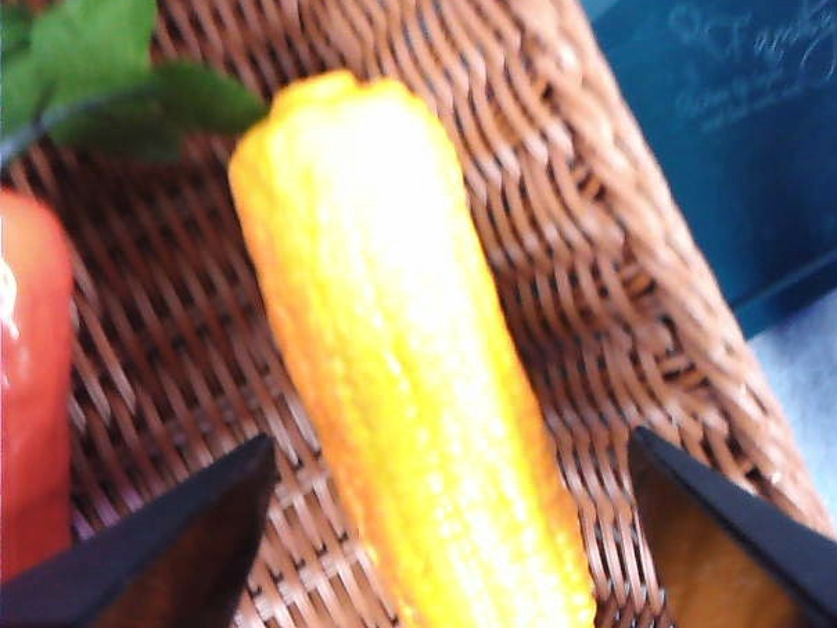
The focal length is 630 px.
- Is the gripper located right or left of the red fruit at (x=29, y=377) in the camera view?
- right
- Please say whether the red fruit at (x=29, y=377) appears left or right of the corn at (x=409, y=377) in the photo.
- left
